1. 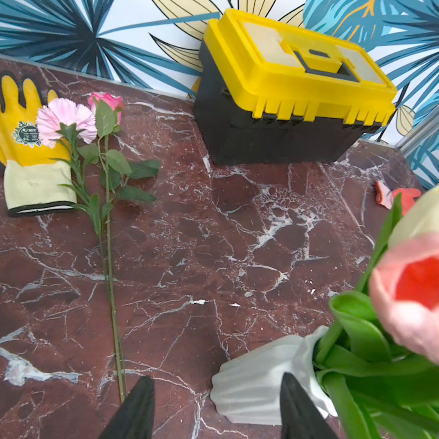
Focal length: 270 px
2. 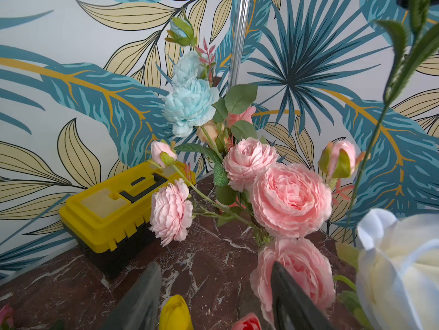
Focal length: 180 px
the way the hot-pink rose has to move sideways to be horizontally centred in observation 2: left.
